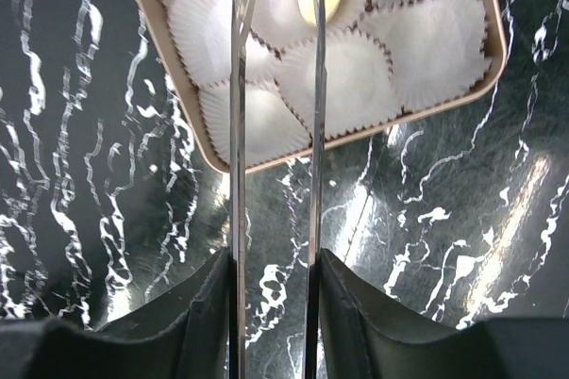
Question: does the gripper need to shift left to line up with the tray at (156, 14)
Answer: Yes.

Question: Project the fingertip-to-tray vector onto the approach axis: how long is it? Report lengths in inches.
Answer: Approx. 6.5 inches.

